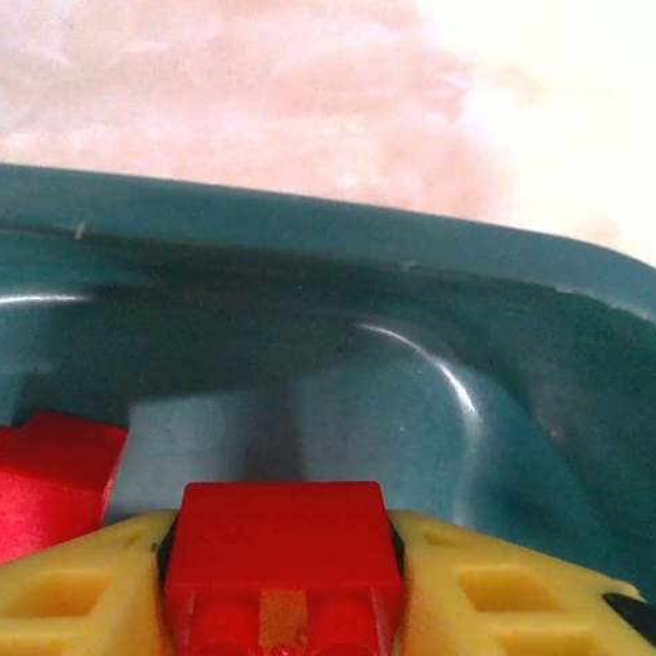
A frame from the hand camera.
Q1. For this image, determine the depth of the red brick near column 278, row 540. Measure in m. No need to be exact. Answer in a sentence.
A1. The image puts the red brick near column 278, row 540 at a depth of 0.08 m.

